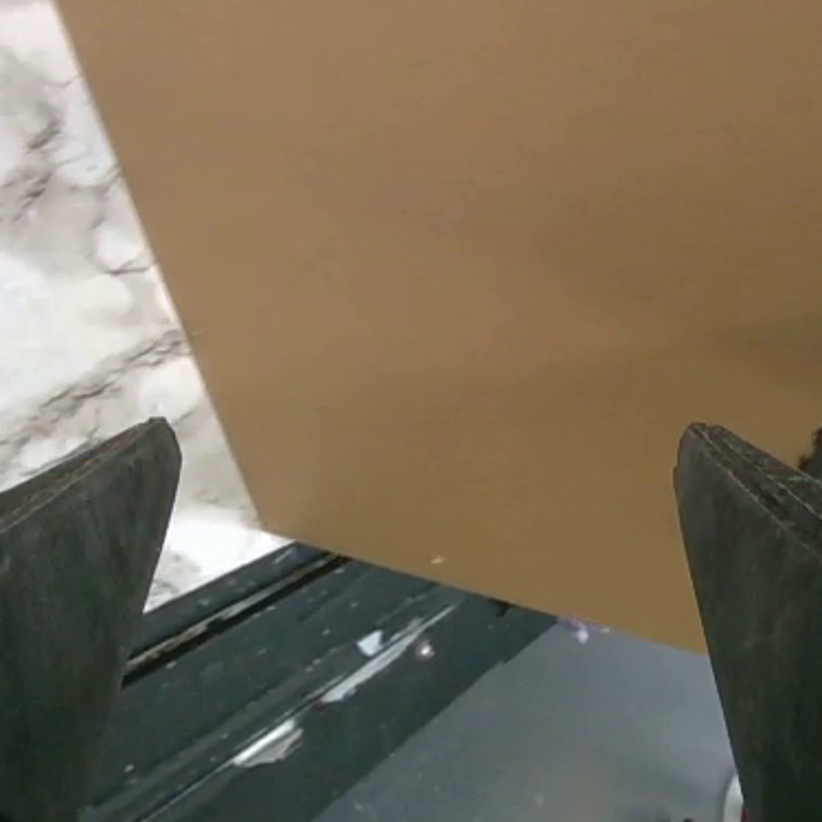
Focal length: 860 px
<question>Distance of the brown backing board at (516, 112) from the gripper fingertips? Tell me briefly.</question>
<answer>Around 10.4cm to the brown backing board.</answer>
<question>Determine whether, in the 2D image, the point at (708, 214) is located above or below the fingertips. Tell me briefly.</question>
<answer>The point at (708, 214) appears above the fingertips in the 2D image.</answer>
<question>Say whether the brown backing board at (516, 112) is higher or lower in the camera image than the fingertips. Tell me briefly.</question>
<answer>In the camera image, the brown backing board at (516, 112) appears higher than the fingertips.</answer>
